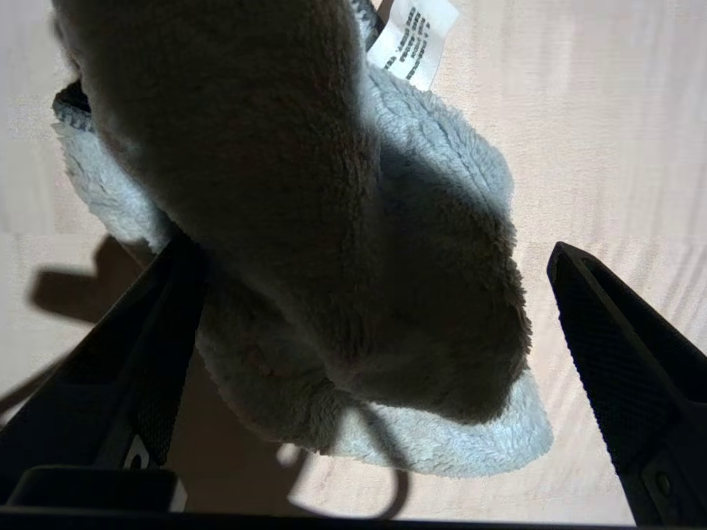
From the camera's viewpoint, the closer of pixel (378,57) and the cloth seen at (306,220) is the cloth seen at (306,220).
The distance between the lens and pixel (102,101) is 92 mm.
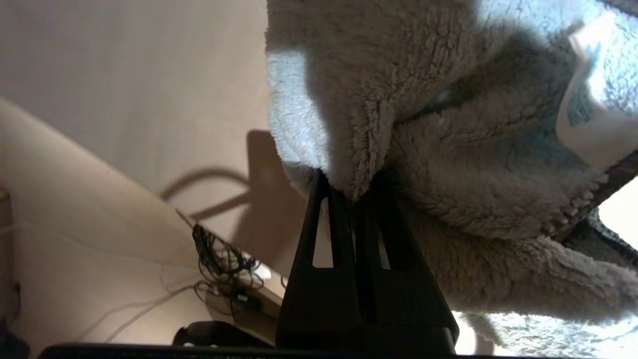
From the camera's viewpoint, the closer of pixel (601,66) and pixel (155,86) is pixel (601,66).
The distance between the lens and pixel (150,98) is 176 mm.
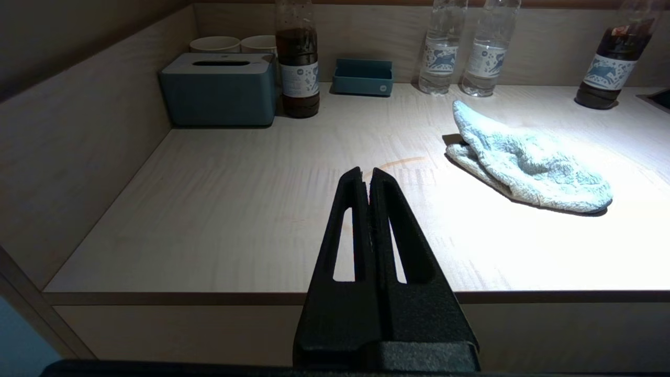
From the camera's viewpoint, the closer of pixel (267,156) and the cloth seen at (525,159) is the cloth seen at (525,159).
The distance between the lens and the desk seen at (219,209) is 397 mm.
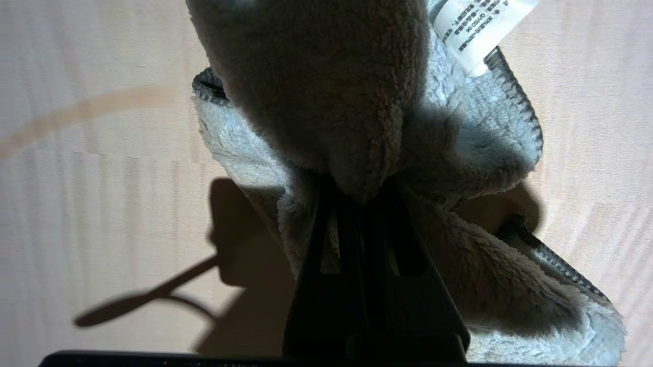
The distance between the lens and the tabletop seen at (102,204) is 142 mm.
